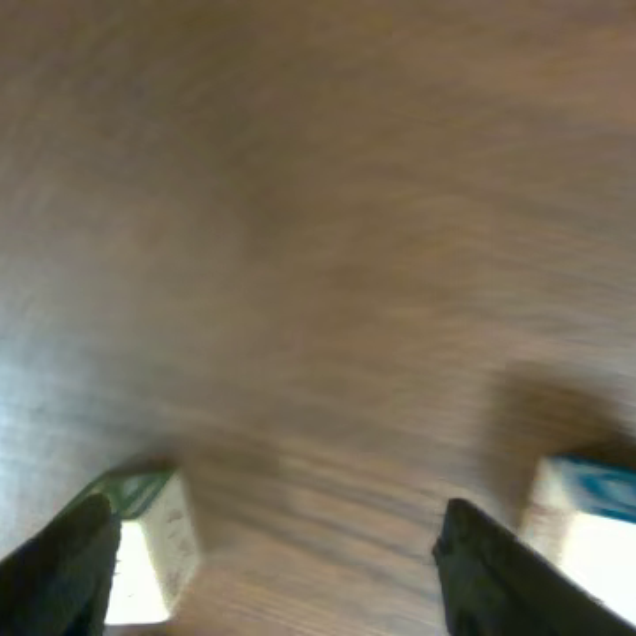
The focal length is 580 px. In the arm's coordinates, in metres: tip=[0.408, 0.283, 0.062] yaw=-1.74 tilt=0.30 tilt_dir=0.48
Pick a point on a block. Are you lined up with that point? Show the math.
Block: at (615, 527)
Going straight down, the gripper lands at: (320, 397)
Gap right in the picture ≈ 0.070 m
Gap up in the picture ≈ -0.017 m
Picture right, in the arm's axes = (cos(yaw), sin(yaw)) = (cos(-1.74), sin(-1.74)) = (-0.168, -0.986)
Picture up, in the arm's axes = (-sin(yaw), cos(yaw)) = (0.986, -0.168)
Move = gap right × picture right + gap up × picture up = 0.070 × (-0.168, -0.986) + (-0.017) × (0.986, -0.168) = (-0.029, -0.066) m
New position = tip + move = (0.408, 0.283) + (-0.029, -0.066) = (0.379, 0.217) m
Distance to move = √((-0.029)² + (-0.066)²) = 0.072 m
Lined up (within 0.02 m)? 0.072 ≥ 0.02, so no
